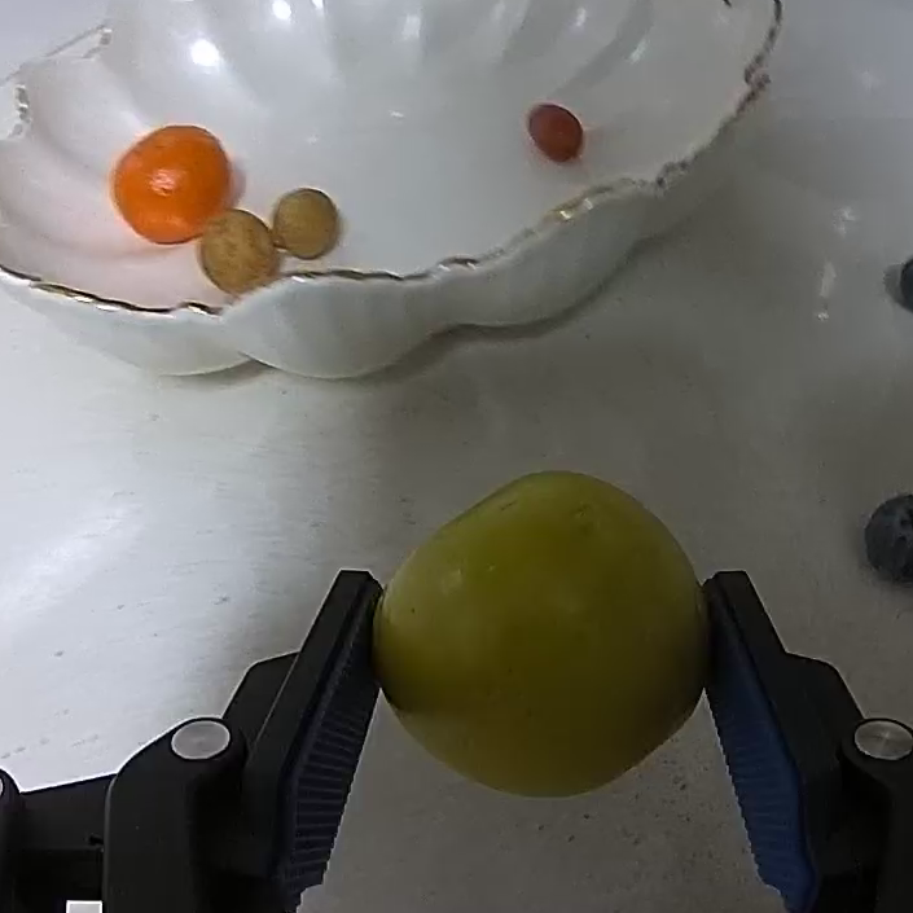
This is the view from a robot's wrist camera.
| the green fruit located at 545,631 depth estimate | 0.093 m |
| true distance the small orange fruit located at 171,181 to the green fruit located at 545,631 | 0.229 m |
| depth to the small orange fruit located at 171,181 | 0.252 m |
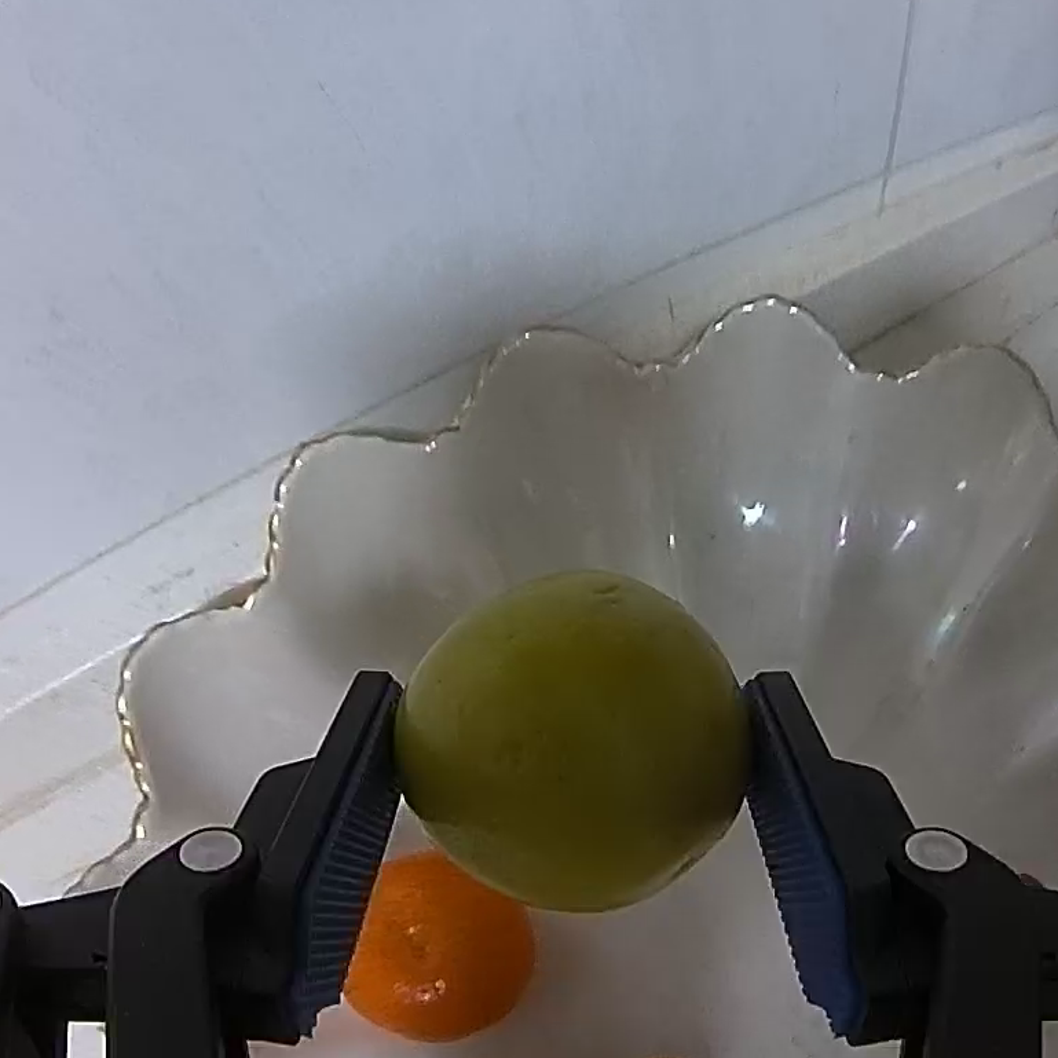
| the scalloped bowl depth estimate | 0.219 m |
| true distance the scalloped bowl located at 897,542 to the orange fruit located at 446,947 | 0.154 m |
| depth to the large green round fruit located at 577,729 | 0.094 m |
